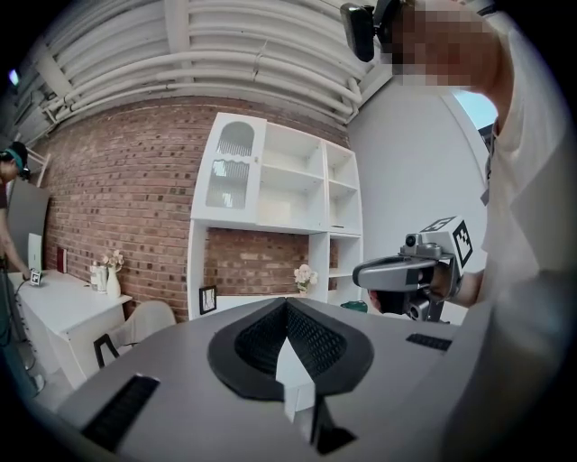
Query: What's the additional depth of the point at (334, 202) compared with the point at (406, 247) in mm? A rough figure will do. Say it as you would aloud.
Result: nine hundred five millimetres
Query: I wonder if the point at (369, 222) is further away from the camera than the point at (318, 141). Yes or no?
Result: yes
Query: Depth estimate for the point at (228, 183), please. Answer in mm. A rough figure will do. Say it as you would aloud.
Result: six hundred millimetres
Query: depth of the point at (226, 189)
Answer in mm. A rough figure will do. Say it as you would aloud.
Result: five hundred ninety-five millimetres
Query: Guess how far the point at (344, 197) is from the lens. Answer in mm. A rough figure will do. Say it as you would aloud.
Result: nine hundred ninety-two millimetres
